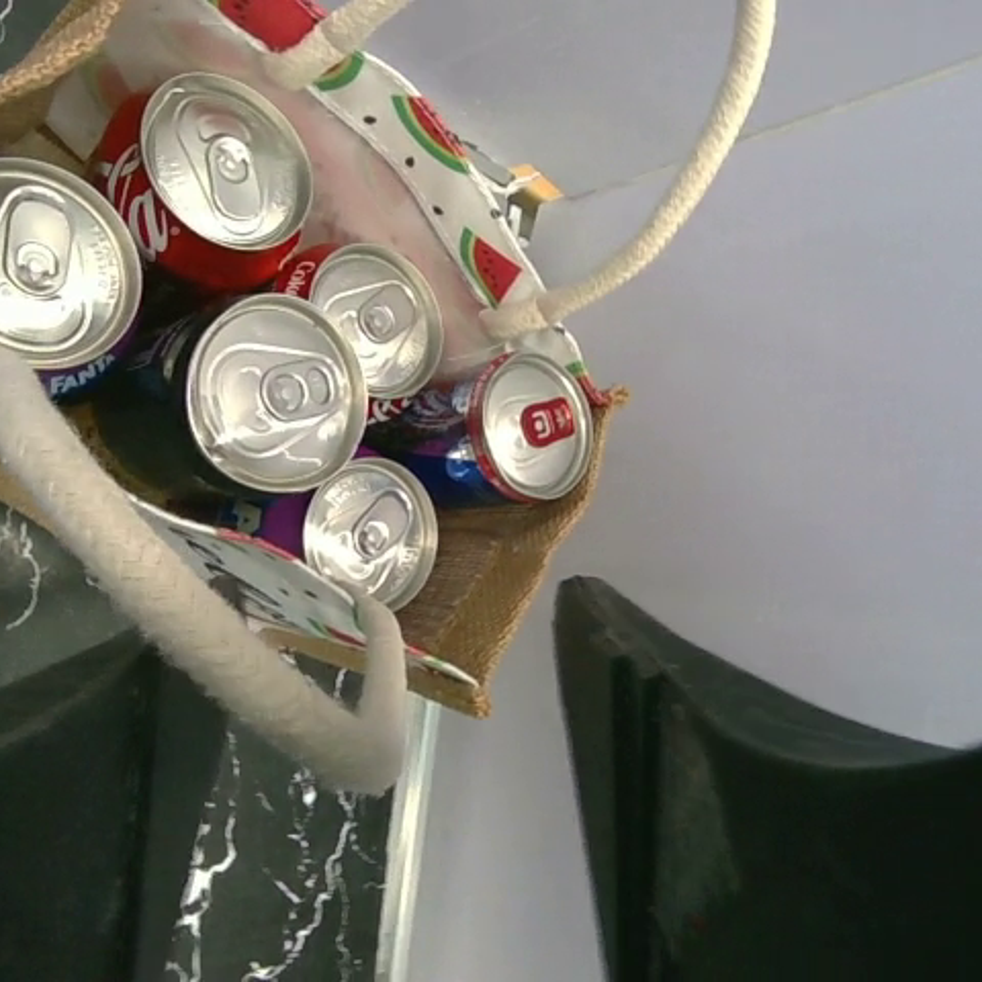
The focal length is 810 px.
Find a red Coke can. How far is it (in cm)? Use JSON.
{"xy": [199, 162], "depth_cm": 23.3}
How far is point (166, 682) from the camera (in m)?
0.11
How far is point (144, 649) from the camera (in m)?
0.10
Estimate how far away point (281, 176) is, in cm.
24.9
